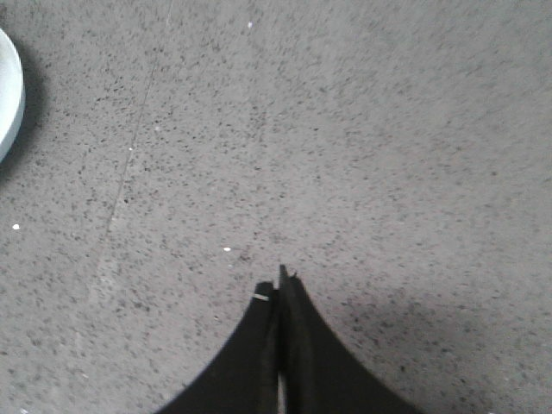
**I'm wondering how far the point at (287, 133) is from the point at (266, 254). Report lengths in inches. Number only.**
3.4

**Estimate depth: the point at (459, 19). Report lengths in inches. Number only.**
13.3

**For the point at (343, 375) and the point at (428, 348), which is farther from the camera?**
point at (428, 348)

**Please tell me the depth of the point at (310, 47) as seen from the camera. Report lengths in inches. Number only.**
12.7

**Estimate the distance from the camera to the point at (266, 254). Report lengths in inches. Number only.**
9.9

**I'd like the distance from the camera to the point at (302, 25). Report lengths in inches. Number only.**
13.1

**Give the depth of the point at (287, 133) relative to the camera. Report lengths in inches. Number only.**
11.4

